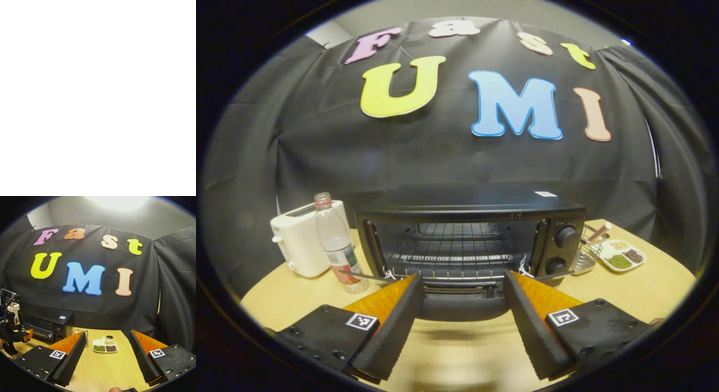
Which object, the point at <95, 299> or the point at <32, 310>, has more distance to the camera?
point at <95, 299>
What's the distance to the point at <78, 268> from the camera position, in centimetres?
73.3
Looking at this photo, what's the depth of the point at <99, 239>, in centimetres?
76.0
How far from the camera would you say the point at <88, 305> is, in centimetres?
73.6
